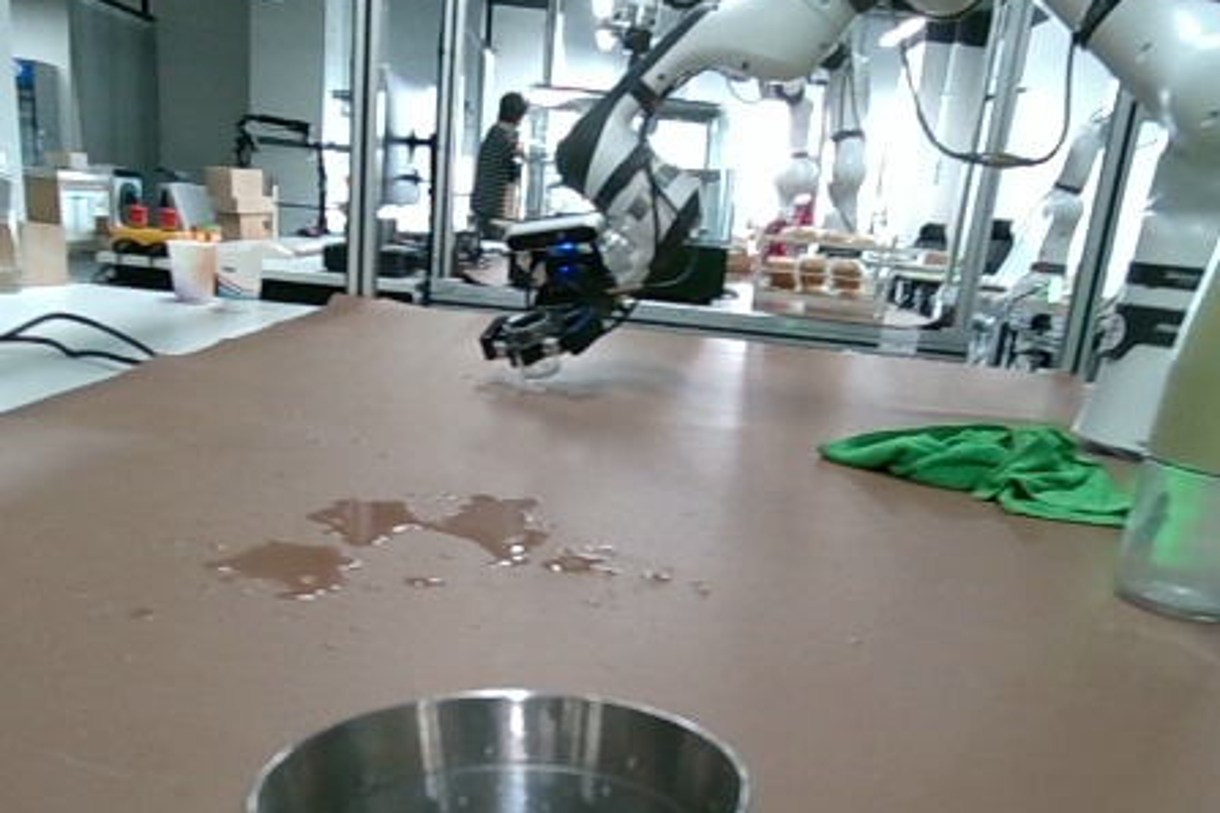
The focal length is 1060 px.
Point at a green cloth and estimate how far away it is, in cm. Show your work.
Position in the image: (1027, 467)
Edge pixels: (834, 440), (1110, 482)
Size in pixels = sqrt((1110 - 834)**2 + (482 - 440)**2) = 279 px
Physical size ~ 22.7 cm
Depth = focal length * physical size / size in pixels = 1060 * 22.7 / 279 = 86.2 cm
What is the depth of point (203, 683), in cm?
40.3
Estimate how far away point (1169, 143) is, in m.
1.00
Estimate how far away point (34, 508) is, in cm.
57.4
